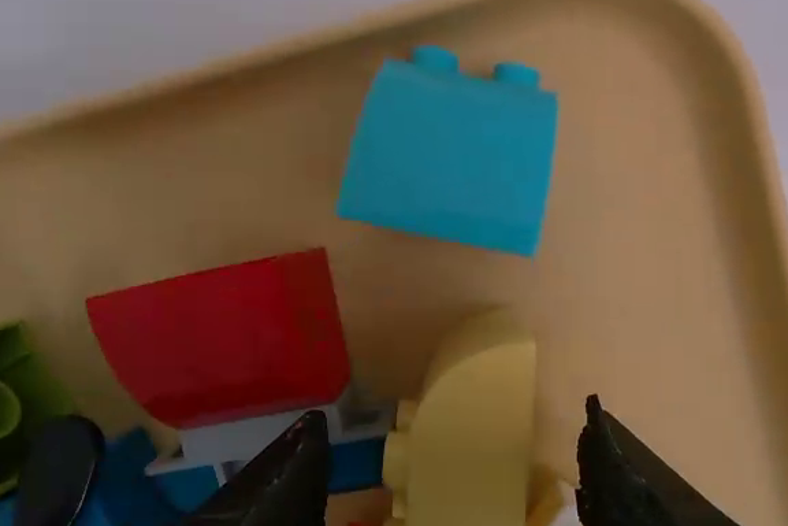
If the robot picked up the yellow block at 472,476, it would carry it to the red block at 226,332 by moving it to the left in the frame.
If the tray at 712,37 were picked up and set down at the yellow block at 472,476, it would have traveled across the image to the left.
